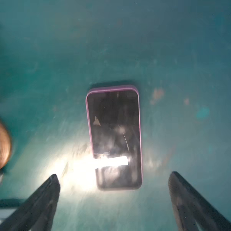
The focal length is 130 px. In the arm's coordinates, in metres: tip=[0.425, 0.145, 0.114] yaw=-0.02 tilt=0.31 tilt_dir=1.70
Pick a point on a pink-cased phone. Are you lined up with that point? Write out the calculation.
Pink-cased phone: pixel (113, 136)
Going straight down, the gripper lands at: (112, 132)
Error right in the picture: about 0.001 m
Error up in the picture: about -0.004 m
Picture right, in the arm's axes = (cos(yaw), sin(yaw)) = (cos(-0.02), sin(-0.02)) = (1.000, -0.020)
Picture up, in the arm's axes = (-sin(yaw), cos(yaw)) = (0.020, 1.000)
Move = error right * picture right + error up * picture up = 0.001 * (1.000, -0.020) + (-0.004) * (0.020, 1.000) = (0.001, -0.004) m
New position = tip + move = (0.425, 0.145) + (0.001, -0.004) = (0.426, 0.141) m
Distance to move = sqrt(0.001^2 + (-0.004)^2) = 0.004 m
Lined up (within 0.02 m)? 0.004 < 0.02, so yes
